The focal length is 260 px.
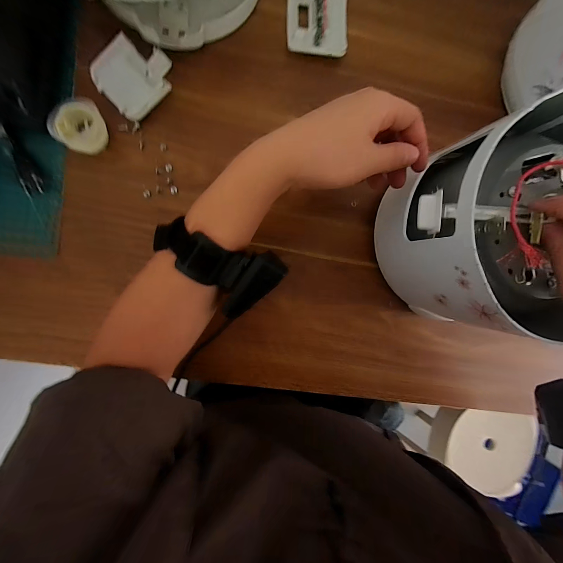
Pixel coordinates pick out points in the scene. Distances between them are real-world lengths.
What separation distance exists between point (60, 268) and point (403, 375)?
438mm

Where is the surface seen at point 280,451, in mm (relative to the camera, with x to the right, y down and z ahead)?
(-1, 169, 258)

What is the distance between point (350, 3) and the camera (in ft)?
1.106

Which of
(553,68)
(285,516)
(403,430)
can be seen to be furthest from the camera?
(403,430)

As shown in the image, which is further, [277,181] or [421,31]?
[421,31]

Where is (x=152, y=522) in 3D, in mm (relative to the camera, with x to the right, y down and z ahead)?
(-79, 147, 159)

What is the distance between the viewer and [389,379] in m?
0.340

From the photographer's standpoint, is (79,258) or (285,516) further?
(79,258)

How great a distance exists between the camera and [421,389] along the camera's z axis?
0.343 metres

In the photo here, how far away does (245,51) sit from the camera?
0.326 metres

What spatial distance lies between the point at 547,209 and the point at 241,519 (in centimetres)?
32.3

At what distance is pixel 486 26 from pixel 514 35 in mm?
37

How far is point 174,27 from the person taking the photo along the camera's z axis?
0.310m

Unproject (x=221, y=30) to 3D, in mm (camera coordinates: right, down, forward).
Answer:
(-72, -303, 315)

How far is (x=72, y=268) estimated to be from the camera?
305 millimetres

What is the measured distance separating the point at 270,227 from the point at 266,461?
24.3cm

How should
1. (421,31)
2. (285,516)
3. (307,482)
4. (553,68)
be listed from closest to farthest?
(285,516) → (307,482) → (553,68) → (421,31)

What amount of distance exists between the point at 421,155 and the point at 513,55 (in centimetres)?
27.6

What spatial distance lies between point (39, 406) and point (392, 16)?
1.880 ft

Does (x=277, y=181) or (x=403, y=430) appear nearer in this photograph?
(x=277, y=181)

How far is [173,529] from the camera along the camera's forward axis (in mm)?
161

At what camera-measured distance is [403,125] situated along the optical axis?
0.213 m

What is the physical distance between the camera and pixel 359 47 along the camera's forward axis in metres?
0.337
